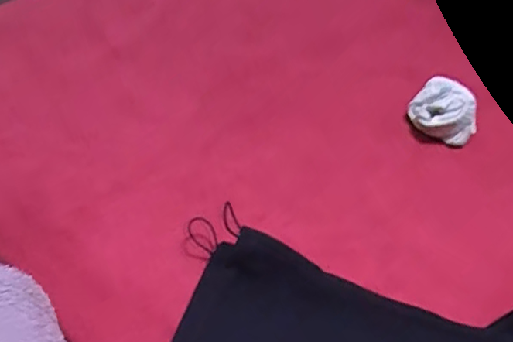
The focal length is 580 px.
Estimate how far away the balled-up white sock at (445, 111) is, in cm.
62.1
